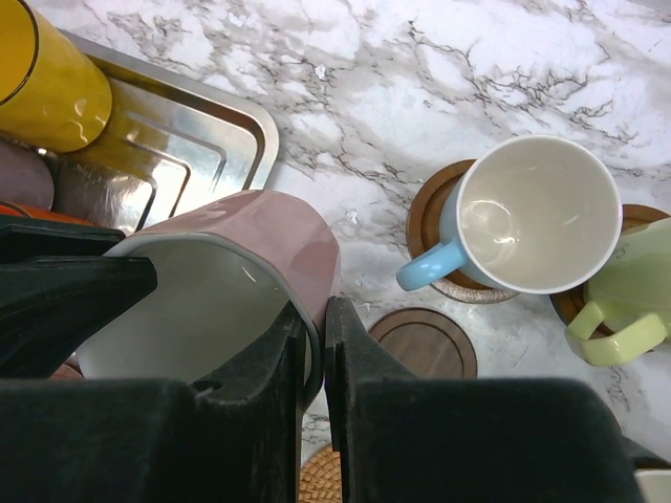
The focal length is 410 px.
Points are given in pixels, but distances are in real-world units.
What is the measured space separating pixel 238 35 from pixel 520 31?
0.23 m

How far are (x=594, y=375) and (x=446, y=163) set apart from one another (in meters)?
0.20

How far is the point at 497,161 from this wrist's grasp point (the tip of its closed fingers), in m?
0.14

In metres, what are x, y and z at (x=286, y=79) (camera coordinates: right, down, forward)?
(-0.042, -0.143, 0.338)

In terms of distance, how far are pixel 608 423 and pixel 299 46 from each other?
36.1 cm

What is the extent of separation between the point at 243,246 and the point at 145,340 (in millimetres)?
69

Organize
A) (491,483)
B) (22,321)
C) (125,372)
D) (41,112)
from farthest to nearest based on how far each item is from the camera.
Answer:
(41,112) → (125,372) → (22,321) → (491,483)

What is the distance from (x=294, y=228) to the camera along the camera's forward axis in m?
0.16

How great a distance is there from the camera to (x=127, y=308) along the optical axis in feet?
0.45

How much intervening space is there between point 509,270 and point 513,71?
16.3cm

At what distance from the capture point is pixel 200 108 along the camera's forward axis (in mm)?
338

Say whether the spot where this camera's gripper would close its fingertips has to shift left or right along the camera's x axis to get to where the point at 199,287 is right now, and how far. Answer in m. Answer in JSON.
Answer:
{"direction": "left", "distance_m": 0.054}

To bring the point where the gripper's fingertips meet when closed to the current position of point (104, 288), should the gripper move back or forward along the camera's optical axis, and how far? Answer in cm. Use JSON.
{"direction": "back", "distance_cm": 3.1}

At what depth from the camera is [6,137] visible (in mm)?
299

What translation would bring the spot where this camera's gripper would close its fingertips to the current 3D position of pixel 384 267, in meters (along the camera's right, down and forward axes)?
(0.043, -0.007, 0.173)

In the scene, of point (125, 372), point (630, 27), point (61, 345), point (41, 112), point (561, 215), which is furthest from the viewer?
point (630, 27)

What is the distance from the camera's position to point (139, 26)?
34.9 cm

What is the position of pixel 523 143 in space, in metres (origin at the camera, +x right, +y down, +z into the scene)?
(0.096, -0.057, 0.211)

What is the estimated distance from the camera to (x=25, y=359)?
109 millimetres

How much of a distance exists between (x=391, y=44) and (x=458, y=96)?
7.0 cm

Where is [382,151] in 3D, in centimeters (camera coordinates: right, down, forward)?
(3.6, -8.1, 32.9)

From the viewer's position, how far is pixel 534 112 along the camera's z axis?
0.32m

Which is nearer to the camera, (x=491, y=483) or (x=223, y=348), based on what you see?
(x=491, y=483)

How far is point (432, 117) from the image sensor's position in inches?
12.91

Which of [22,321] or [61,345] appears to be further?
[61,345]

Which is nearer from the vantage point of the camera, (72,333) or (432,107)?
(72,333)

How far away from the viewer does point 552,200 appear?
0.820 feet
